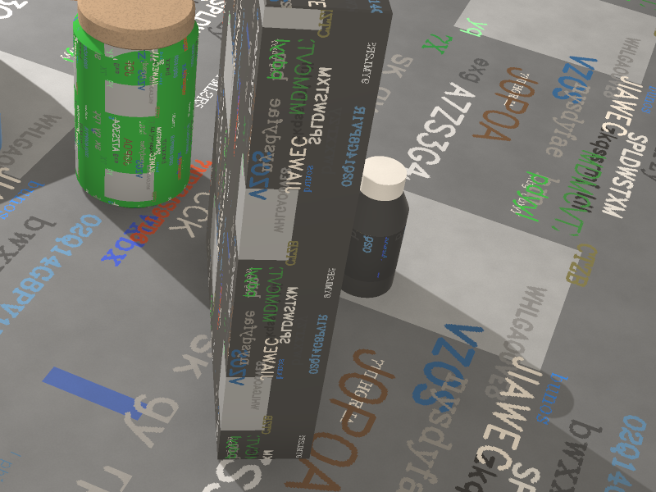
Query: What's the straight distance from the box seen at 284,207 over to the jar seen at 134,98?
(A) 45.9 centimeters
(B) 24.7 centimeters
Result: (B)
Query: Say the depth of the bottle seen at 376,229.
(A) 109.3 centimeters
(B) 74.5 centimeters
(C) 160.2 centimeters
Result: (B)
Query: Let me check the distance from the bottle seen at 376,229 to point 203,9.
(A) 77.5 centimeters
(B) 38.5 centimeters
(C) 27.1 centimeters
(D) 54.6 centimeters
Result: (B)
Query: Which has the lower depth value, the jar seen at 134,98 or the box seen at 284,207?
(A) the box
(B) the jar
Result: (A)
Query: Which object lies further away from the lens, point 83,362 or point 264,141?
(A) point 264,141
(B) point 83,362
Result: (B)
Query: how far away is point 203,9 from the camera in this shot
(A) 104.0 centimeters
(B) 207.9 centimeters
Result: (A)
Query: How much is the distance from point 300,378 to point 264,141?
(A) 44.5 centimeters
(B) 16.2 centimeters
(C) 26.9 centimeters
(D) 9.8 centimeters
Result: (B)
Query: Any idea how far point 430,157 is from point 83,362?
(A) 33.9 centimeters
(B) 70.1 centimeters
Result: (A)
